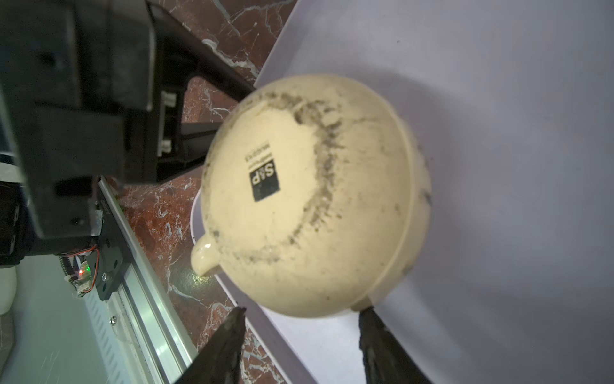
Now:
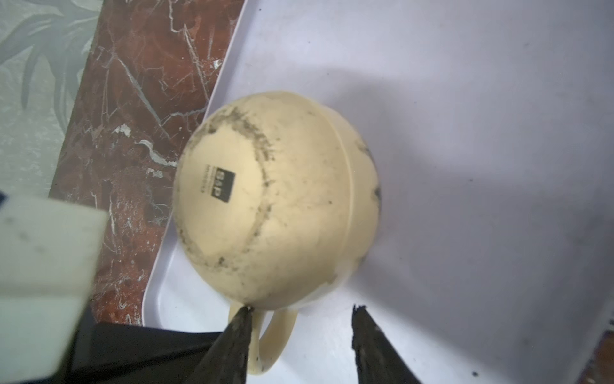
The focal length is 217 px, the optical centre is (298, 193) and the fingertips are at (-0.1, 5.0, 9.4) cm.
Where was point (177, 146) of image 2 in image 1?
[248, 44]
